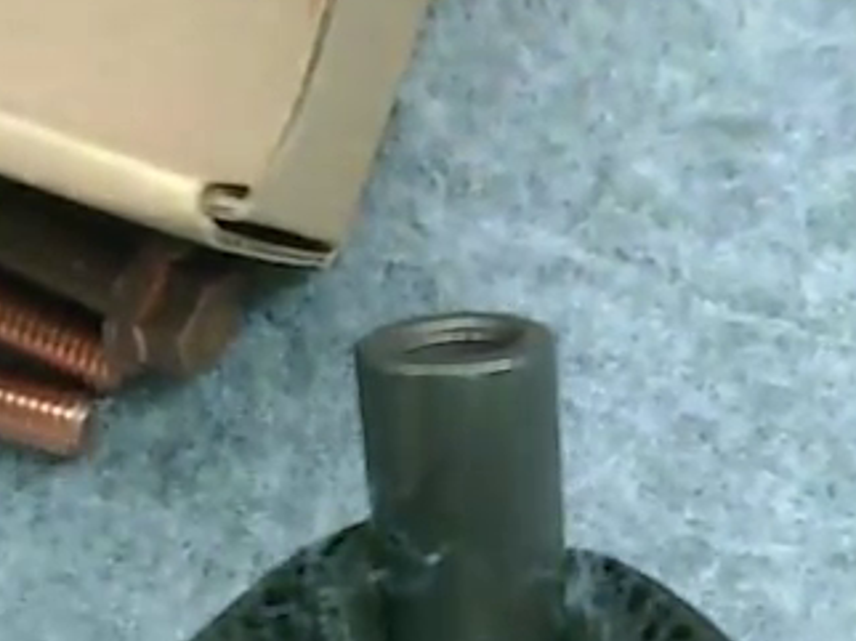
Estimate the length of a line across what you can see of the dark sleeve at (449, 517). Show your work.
True size: about 1.6 cm
Edge pixels: (373, 521), (562, 513)
Size in pixels = sqrt((562 - 373)^2 + (521 - 513)^2) = 189 px
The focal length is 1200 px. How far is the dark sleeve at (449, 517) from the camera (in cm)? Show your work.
Distance = focal length * true size / size in pixels = 1200 * 1.6 / 189 = 10.2 cm
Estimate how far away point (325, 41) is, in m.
0.108
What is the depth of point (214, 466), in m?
0.157
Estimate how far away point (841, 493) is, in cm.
15.3
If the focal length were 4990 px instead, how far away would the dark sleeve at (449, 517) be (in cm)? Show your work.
Distance = focal length * true size / size in pixels = 4990 * 1.6 / 189 = 42.2 cm
